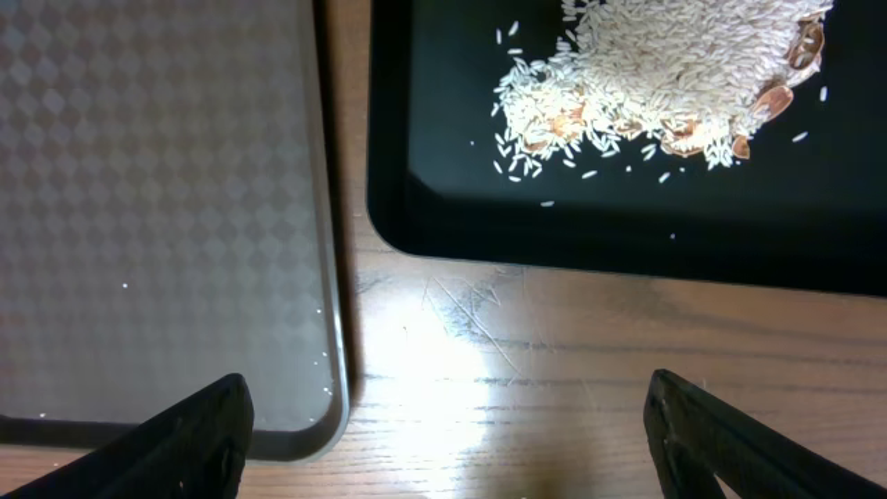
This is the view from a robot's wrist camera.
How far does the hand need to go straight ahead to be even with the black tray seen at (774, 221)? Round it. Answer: 13 cm
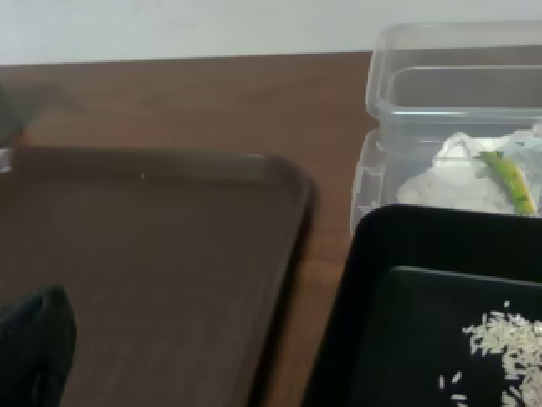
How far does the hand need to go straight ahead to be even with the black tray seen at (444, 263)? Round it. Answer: 19 cm
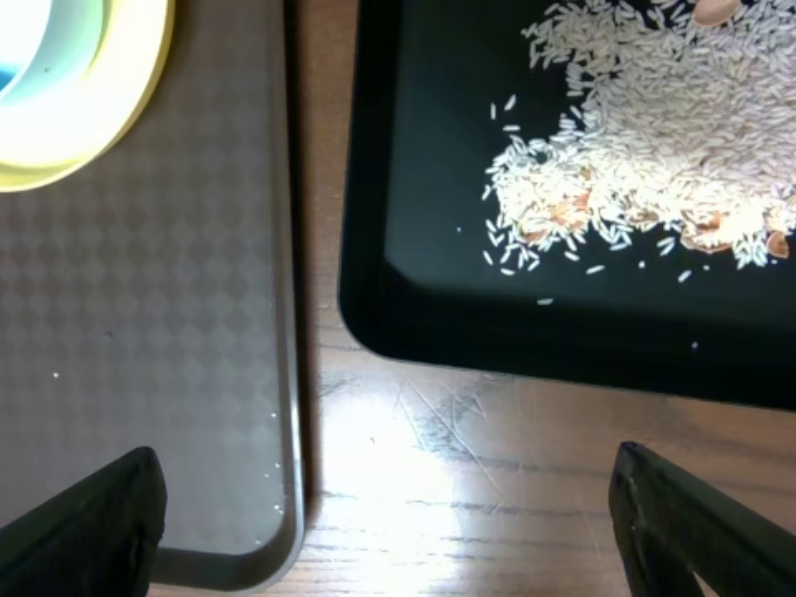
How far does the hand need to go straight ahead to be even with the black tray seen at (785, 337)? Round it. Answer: 12 cm
